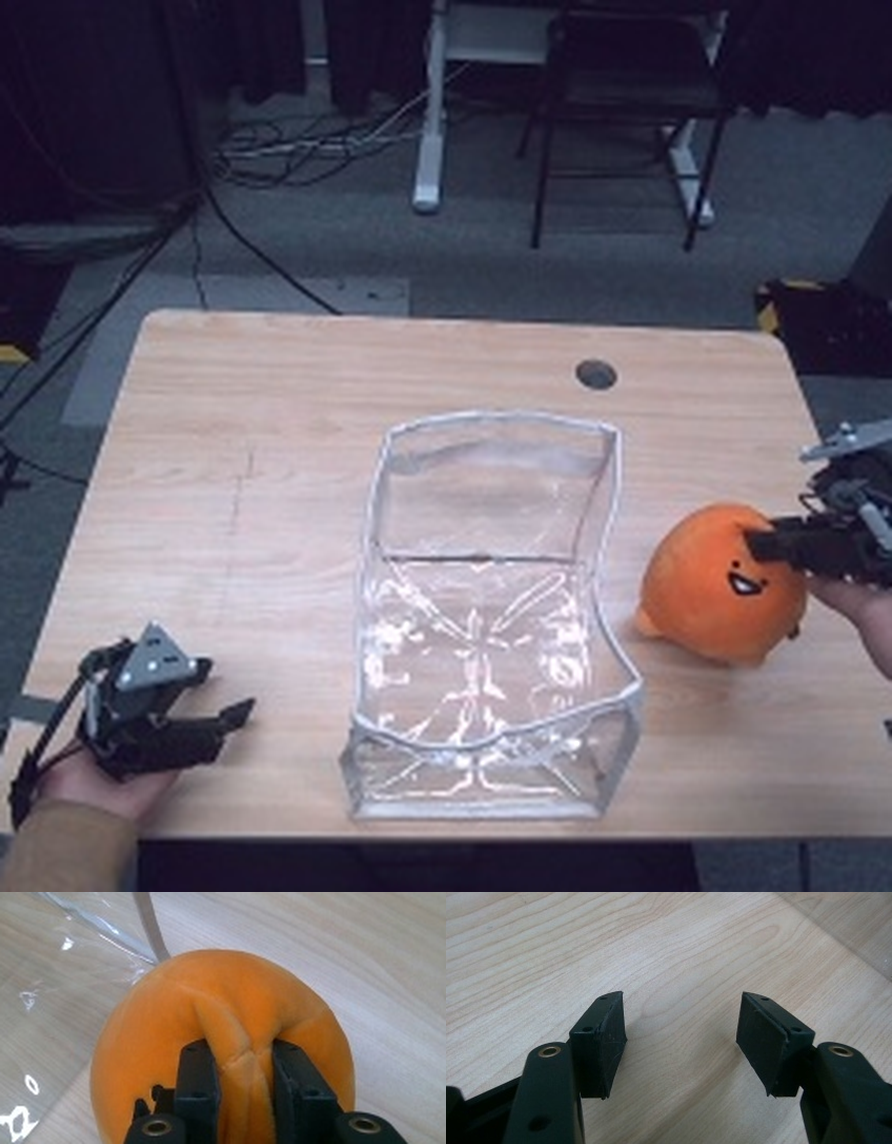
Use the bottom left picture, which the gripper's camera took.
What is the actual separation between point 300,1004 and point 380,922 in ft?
0.734

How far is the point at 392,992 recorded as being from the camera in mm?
287

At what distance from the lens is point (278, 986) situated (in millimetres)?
123

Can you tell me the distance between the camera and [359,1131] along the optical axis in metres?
0.068

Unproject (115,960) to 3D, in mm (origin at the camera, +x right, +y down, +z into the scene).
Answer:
(-89, -47, 297)

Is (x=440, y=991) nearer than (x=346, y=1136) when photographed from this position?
No

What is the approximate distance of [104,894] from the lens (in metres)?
0.319

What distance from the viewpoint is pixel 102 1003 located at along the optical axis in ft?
0.934

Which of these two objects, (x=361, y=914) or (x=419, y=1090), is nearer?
(x=419, y=1090)

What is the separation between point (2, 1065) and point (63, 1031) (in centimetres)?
5.3

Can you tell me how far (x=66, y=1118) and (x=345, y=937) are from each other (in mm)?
262

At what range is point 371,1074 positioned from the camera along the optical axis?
0.266 m

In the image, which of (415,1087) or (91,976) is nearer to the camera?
(415,1087)

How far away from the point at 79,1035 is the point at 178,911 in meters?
0.135

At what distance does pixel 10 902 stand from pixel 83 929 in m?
0.075

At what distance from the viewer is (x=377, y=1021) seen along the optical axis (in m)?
0.280

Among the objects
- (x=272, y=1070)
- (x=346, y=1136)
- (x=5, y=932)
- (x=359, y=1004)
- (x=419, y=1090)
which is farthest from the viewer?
(x=5, y=932)

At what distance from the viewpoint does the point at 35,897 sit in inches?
12.55

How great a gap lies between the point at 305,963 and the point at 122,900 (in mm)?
167

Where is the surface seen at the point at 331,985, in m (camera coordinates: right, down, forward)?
(0.086, -0.026, 0.290)

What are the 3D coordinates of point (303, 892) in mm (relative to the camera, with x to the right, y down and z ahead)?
(69, -108, 319)

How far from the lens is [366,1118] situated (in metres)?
0.072

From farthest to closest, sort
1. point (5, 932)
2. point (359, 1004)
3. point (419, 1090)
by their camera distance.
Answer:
point (5, 932) > point (359, 1004) > point (419, 1090)
